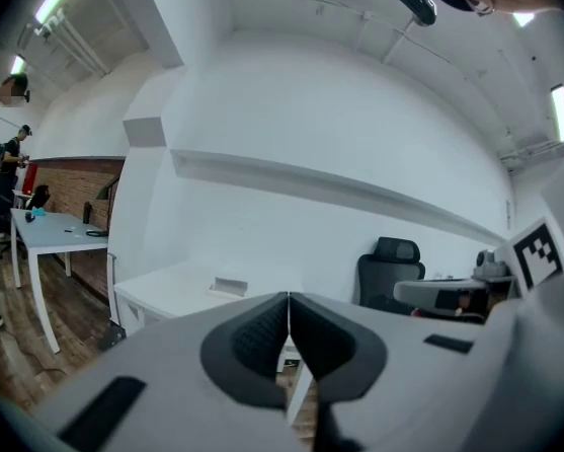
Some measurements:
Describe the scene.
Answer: A wide-angle view shows a bright room with high white walls and white tables. Dark gripper fingers fill the lower middle, with a black office chair beyond them. At the far left, a person in a cap stands near a table by a brick wall.
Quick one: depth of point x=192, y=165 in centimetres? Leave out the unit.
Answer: 101.4
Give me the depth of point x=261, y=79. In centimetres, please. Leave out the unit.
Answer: 87.4
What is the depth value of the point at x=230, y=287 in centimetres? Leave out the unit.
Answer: 67.5
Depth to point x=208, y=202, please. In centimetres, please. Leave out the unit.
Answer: 101.3
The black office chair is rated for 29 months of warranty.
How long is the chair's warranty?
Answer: 29 months
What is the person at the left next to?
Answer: The person is next to a white-legged table.
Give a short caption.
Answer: Wrist-camera view of a white-walled workspace
